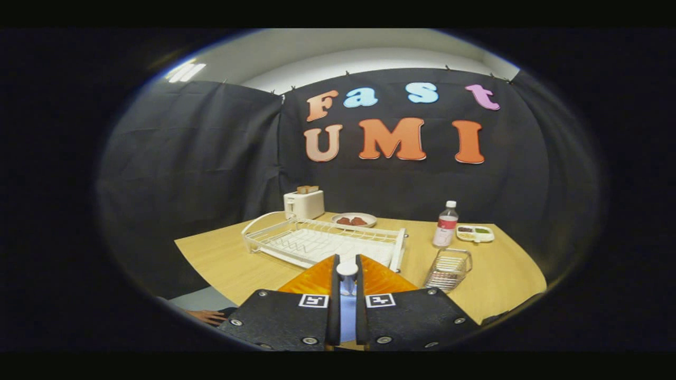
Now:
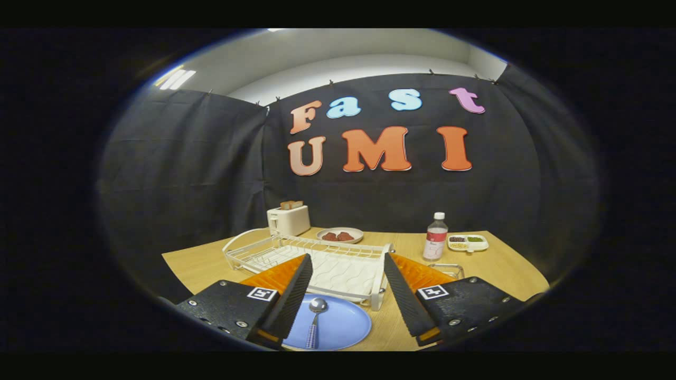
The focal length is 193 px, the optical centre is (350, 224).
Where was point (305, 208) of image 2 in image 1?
[321, 192]
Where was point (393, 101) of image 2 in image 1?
[409, 93]
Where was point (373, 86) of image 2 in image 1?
[389, 79]
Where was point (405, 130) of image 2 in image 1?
[422, 121]
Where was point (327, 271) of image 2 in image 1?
[343, 253]
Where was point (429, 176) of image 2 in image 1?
[443, 166]
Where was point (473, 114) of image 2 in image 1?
[488, 110]
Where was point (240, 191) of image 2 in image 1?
[255, 176]
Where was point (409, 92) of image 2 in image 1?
[426, 86]
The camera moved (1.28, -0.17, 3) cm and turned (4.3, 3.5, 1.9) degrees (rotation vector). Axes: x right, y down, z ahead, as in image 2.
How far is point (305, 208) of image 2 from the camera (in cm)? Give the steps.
Same point in image 1: (321, 192)
Lens distortion: small
With the camera's turn undone = (321, 192) rotated by (-4.3, -3.5, -1.9) degrees = (308, 208)
Parallax in x = 308 - 305 = 3 px, too small to triangulate
Estimated depth: about 83.3 cm
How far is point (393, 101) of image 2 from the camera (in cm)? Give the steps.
Same point in image 1: (409, 93)
Lens distortion: too large to triangulate
Estimated depth: about 68.0 cm
